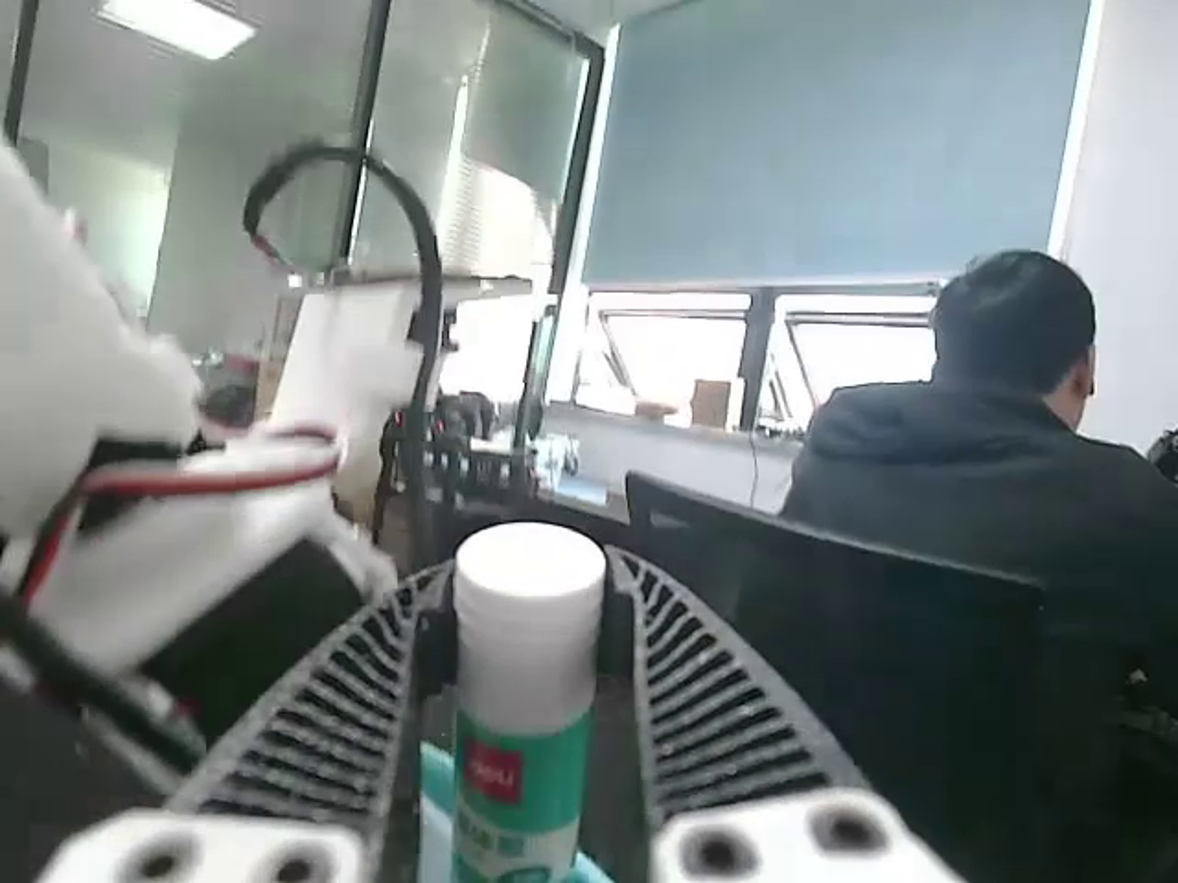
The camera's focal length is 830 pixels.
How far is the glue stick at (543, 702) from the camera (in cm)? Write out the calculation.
Real span: about 2.0 cm
Opposite edges: (458, 702), (590, 703)
Span in the image = sqrt((590 - 458)^2 + (703 - 702)^2) = 132 px
Distance from the camera = focal length * real span / span in the image = 830 * 2.0 / 132 = 12.6 cm
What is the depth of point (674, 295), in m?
3.138
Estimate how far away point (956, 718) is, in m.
0.678
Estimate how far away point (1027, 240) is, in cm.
230.5
